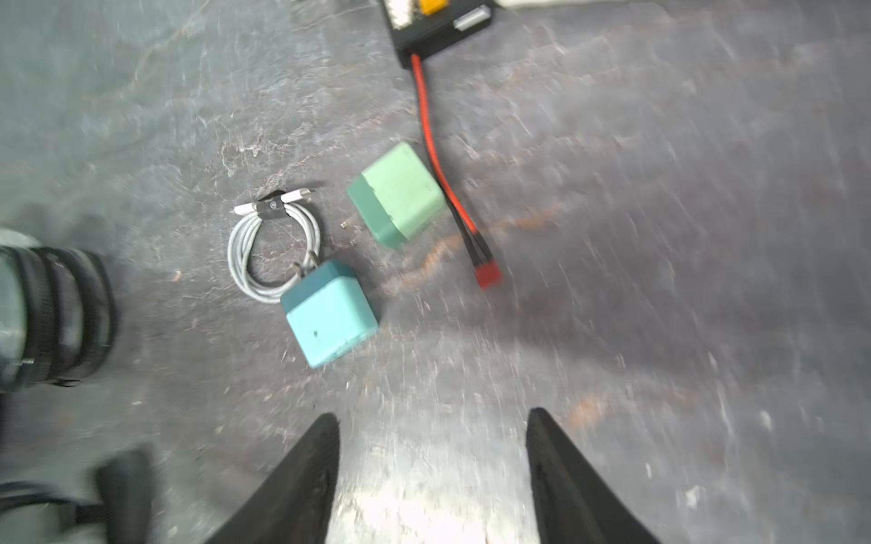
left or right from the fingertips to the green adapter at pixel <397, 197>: left
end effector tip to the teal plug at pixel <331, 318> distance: 9.8 cm
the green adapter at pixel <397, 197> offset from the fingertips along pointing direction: 10.8 cm
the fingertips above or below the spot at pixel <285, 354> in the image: below
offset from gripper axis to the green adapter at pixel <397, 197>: left 1.9 cm and up 4.2 cm
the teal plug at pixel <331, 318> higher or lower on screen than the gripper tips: higher
